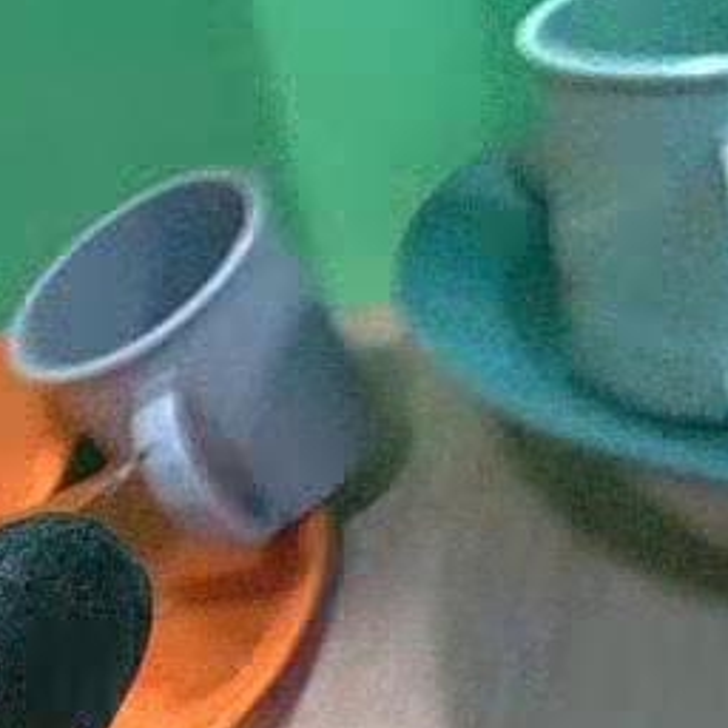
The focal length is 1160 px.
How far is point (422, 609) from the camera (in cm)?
29.7
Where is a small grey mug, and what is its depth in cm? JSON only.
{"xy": [177, 328], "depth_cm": 26.9}
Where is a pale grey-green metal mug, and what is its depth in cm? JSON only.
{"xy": [726, 157], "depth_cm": 19.3}
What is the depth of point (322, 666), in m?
0.286
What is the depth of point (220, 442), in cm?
28.4
